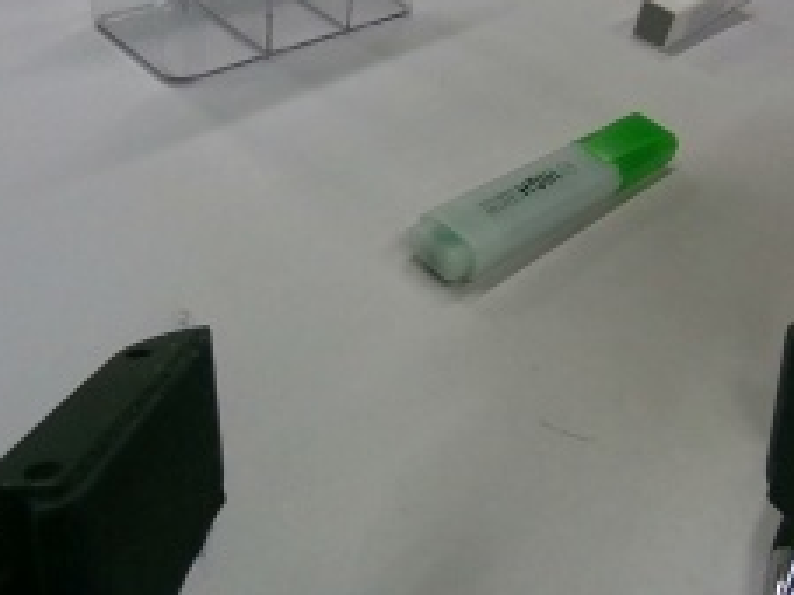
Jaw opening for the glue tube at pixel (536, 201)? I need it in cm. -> 2.4 centimetres
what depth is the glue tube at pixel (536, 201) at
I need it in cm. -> 24.0 centimetres
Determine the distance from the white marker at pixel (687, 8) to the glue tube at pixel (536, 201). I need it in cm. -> 17.7 centimetres
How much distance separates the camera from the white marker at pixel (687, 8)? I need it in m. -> 0.353 metres
